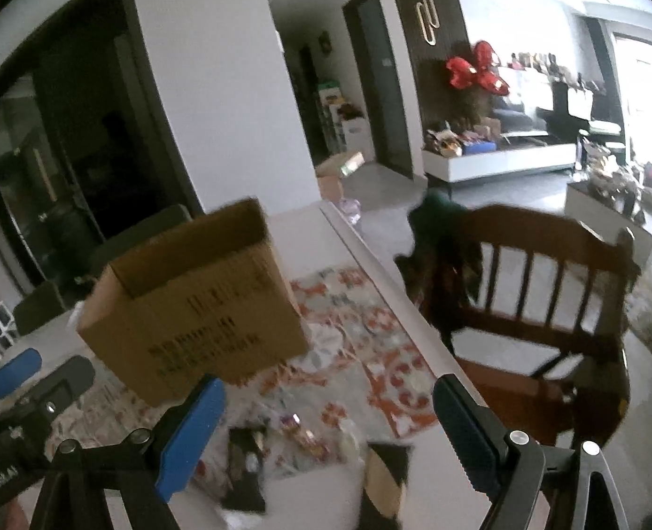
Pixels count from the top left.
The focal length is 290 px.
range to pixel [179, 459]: 6.4 cm
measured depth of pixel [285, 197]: 147.1 cm
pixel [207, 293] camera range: 24.3 cm
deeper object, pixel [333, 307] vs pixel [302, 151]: pixel [302, 151]
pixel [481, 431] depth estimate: 6.6 cm
